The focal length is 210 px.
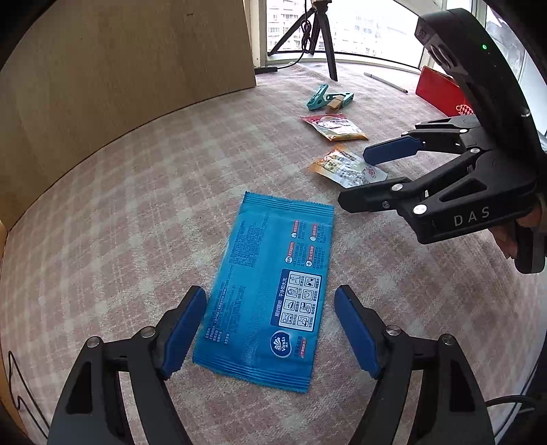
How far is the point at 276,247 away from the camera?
0.134 meters

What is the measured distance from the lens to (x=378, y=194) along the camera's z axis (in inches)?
4.55

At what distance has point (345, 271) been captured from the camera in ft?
0.418

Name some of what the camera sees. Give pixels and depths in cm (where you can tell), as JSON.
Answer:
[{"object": "tripod", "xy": [326, 36]}, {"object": "wooden peg", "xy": [335, 103], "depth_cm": 22.9}, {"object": "red box", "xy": [441, 91]}, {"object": "flat blue wipes packet", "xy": [274, 284], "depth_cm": 12.2}, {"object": "white pen", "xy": [385, 82], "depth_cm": 35.5}, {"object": "Coffee mate sachet", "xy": [333, 127], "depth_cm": 20.7}]

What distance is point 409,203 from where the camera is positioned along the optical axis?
9.2 cm

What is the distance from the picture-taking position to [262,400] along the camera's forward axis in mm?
88

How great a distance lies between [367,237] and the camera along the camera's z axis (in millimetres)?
140

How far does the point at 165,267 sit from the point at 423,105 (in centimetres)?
53.7

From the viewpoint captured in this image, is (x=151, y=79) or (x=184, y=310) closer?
(x=184, y=310)

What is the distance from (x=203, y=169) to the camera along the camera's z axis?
0.177 metres

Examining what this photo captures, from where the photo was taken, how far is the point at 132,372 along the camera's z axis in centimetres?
4.8

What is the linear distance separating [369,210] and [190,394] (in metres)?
0.157

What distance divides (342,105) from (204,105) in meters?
0.195

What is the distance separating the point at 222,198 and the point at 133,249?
0.266 feet

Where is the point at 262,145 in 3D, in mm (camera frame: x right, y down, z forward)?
(-7, -85, 194)

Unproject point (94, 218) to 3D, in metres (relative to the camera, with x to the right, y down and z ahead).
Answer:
(-0.172, -0.014, 0.152)

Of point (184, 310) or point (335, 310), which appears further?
point (335, 310)

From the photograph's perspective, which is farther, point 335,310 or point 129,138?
point 129,138
